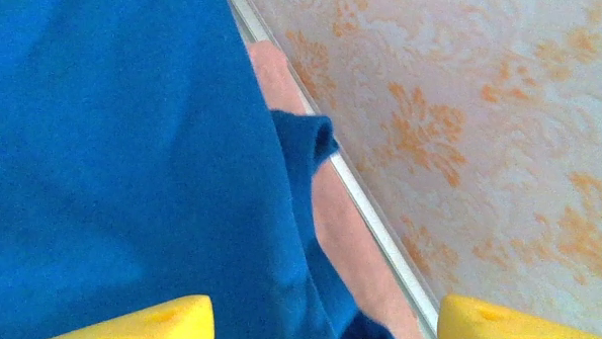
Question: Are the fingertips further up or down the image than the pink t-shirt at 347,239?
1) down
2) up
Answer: 1) down

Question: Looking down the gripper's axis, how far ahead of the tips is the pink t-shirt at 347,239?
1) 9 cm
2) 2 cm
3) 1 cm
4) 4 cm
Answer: 1) 9 cm

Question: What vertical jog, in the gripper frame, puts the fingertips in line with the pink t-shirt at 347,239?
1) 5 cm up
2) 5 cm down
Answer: 2) 5 cm down

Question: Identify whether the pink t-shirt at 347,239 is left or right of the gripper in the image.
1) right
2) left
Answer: 1) right

